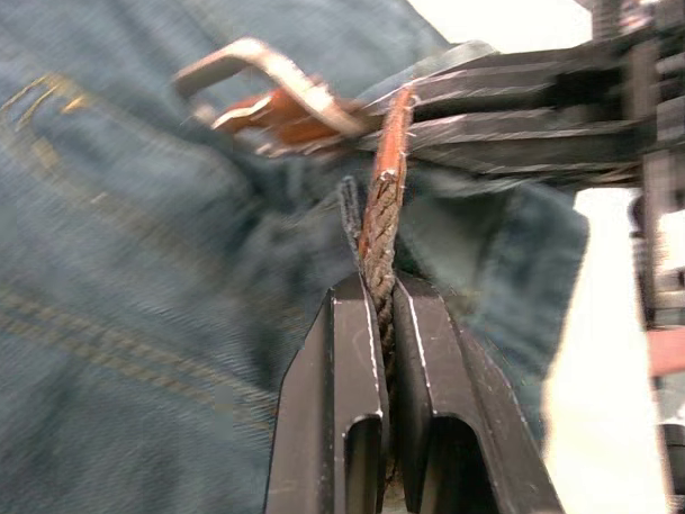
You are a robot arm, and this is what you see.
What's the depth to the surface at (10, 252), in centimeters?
11.9
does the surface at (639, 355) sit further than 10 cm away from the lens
Yes
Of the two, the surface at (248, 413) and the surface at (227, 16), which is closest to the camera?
surface at (248, 413)
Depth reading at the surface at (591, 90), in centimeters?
10.8
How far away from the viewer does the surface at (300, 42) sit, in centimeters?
22.6
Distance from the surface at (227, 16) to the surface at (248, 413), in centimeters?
18.2
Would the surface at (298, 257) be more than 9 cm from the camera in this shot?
Yes
